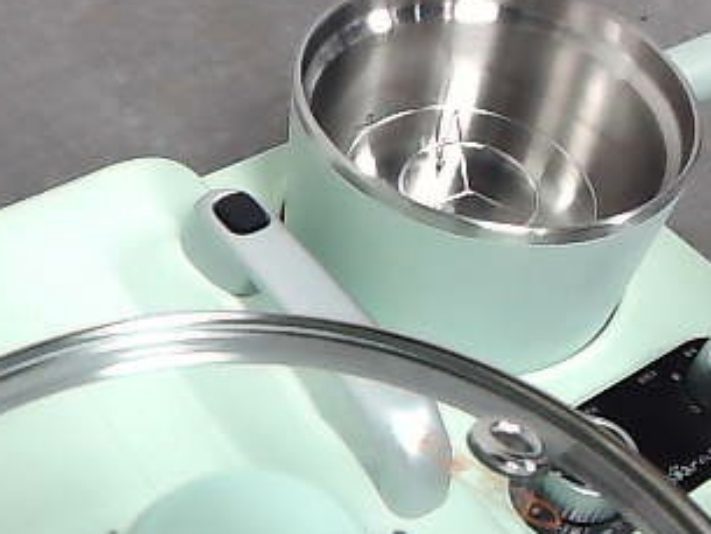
Operator: Depth estimate for point (350,432), please. Answer in a sentence.
Robot: The camera is 36.2 centimetres from point (350,432).
Operator: Can you see whether the small steamer at (488,194) or point (264,96) is farther from the camera? Tell me briefly.
Robot: Probably point (264,96).
Operator: How far is the small steamer at (488,194) to point (106,92)? Tell me briefly.
Robot: Roughly 25.9 centimetres.
Operator: Which is the more faraway one, point (231,427) or point (658,24)? Answer in a sentence.
Robot: Point (658,24) is the more distant one.
Operator: Verify: point (138,260) has smaller depth from the camera than point (106,92). Reply YES or NO.
Robot: YES
Operator: Not the pixel distance, the real one: how far is point (264,96) from point (684,94)? Tell me briefly.
Robot: Approximately 26.4 centimetres.
